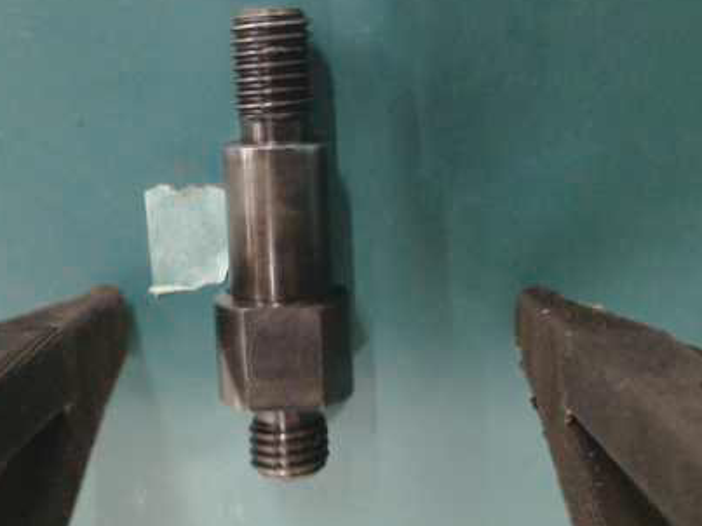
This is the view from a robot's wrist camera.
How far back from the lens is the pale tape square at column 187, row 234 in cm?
Roughly 16.1 cm
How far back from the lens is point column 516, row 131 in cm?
Roughly 16.2 cm
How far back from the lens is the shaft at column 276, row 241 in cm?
Roughly 14.7 cm
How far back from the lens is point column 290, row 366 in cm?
Roughly 14.7 cm
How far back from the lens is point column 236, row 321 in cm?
Roughly 14.7 cm
